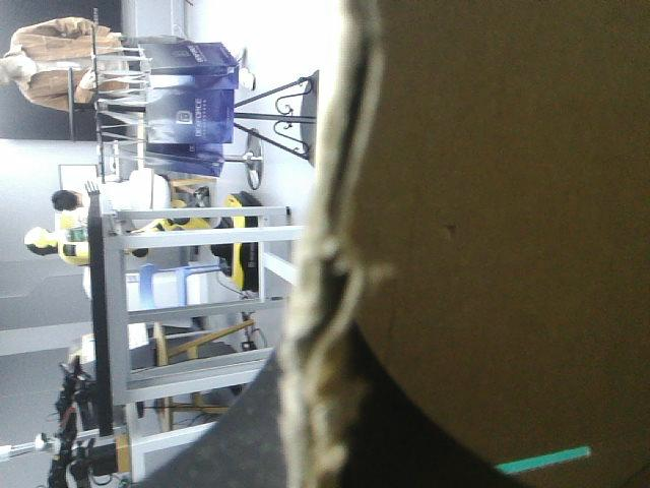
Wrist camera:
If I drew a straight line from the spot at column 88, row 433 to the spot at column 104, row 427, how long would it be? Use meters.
Around 0.043m.
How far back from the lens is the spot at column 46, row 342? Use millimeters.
Roughly 4019mm.
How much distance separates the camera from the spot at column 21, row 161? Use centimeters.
Depth: 420.3cm.
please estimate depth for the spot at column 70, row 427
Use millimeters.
About 1475mm from the camera.
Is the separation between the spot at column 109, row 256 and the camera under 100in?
Yep.
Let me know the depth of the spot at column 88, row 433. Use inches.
It's about 58.2in away.
